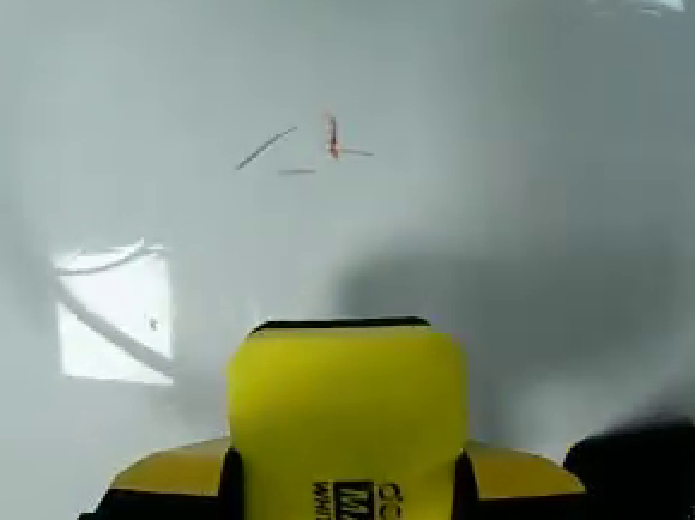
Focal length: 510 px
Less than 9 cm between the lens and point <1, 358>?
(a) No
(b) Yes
(a) No
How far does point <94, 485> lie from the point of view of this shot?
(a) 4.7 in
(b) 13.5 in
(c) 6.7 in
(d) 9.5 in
(c) 6.7 in
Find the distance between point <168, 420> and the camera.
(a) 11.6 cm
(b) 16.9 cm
(b) 16.9 cm
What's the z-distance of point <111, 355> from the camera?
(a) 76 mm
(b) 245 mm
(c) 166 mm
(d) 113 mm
(c) 166 mm
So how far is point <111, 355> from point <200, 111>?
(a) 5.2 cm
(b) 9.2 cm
(b) 9.2 cm
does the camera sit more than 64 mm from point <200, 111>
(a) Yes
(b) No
(a) Yes
